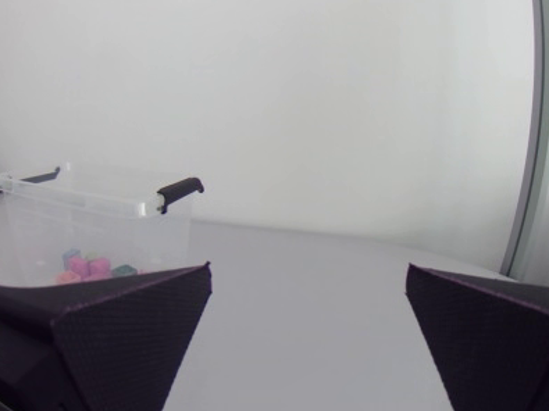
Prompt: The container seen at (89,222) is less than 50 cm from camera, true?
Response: yes

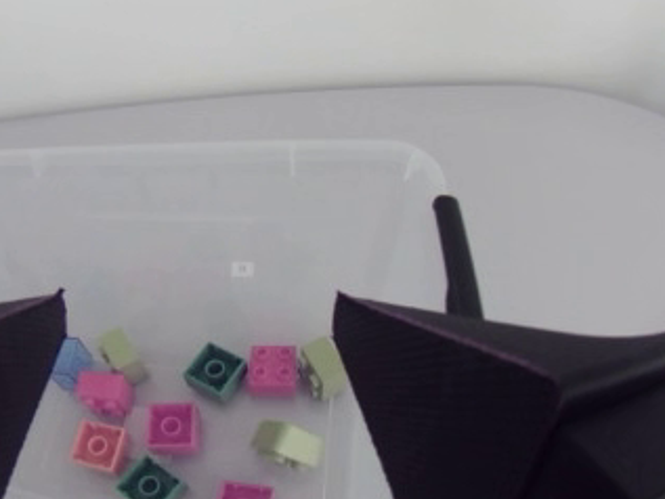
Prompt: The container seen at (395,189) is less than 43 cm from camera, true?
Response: yes

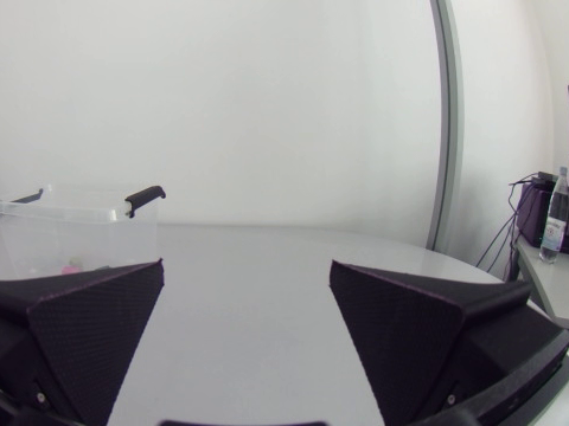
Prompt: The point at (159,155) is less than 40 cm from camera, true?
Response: no

